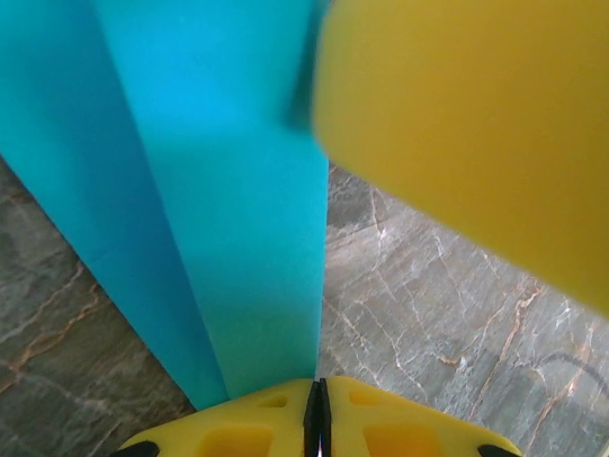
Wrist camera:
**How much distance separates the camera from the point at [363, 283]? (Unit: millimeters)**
99 millimeters

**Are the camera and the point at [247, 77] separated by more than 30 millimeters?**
yep

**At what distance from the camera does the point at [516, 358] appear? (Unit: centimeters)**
15.7 centimeters

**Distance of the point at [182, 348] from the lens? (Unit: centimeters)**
7.2 centimeters

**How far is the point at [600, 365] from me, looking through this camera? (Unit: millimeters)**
224 millimeters

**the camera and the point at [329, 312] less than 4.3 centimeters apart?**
nope

